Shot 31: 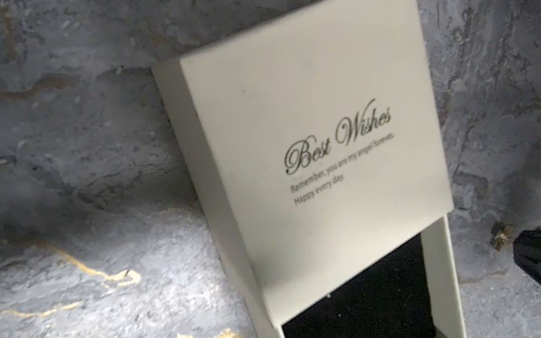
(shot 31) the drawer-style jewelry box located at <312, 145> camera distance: 12.2 cm
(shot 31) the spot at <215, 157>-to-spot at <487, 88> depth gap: 9.7 cm
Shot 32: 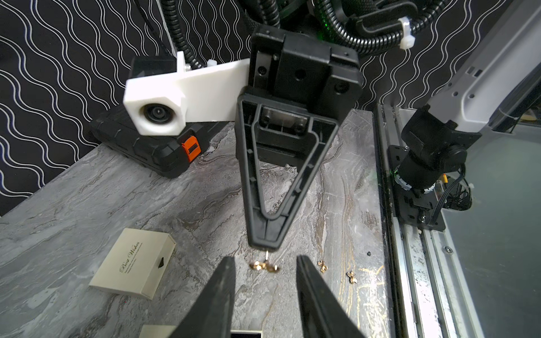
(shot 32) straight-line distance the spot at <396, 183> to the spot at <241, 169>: 40.5 cm
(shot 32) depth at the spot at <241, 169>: 10.9 cm
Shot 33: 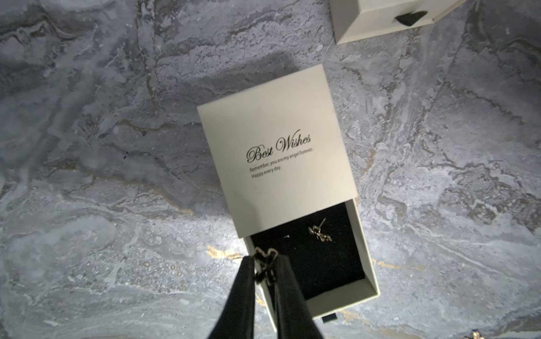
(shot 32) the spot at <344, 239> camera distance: 32.7 cm
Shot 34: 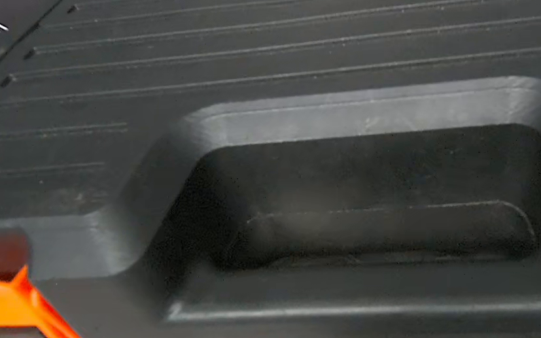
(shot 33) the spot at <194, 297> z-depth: 15.5 cm
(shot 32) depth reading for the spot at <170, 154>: 38.5 cm
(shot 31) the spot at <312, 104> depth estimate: 12.0 cm
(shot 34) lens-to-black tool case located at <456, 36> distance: 13.7 cm
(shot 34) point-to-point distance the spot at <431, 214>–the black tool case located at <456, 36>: 5.7 cm
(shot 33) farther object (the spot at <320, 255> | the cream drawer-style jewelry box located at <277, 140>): the spot at <320, 255>
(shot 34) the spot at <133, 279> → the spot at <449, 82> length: 10.2 cm
